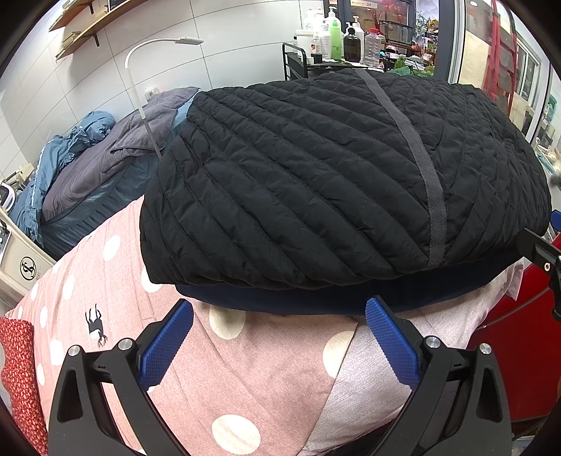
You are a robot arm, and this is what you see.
Between the surface at (373, 130) and the surface at (211, 388), which is further from where the shot was taken?
A. the surface at (373, 130)
B. the surface at (211, 388)
B. the surface at (211, 388)
Between the surface at (254, 139) and the surface at (201, 72), which is further from where the shot was taken?
A. the surface at (254, 139)
B. the surface at (201, 72)
B. the surface at (201, 72)
Between the surface at (297, 180) and the surface at (210, 326), which is further from where the shot was taken?
A. the surface at (210, 326)
B. the surface at (297, 180)
A. the surface at (210, 326)
Along the viewing direction, how far away is the surface at (216, 280)?
A. 259 millimetres
B. 177 millimetres
B. 177 millimetres
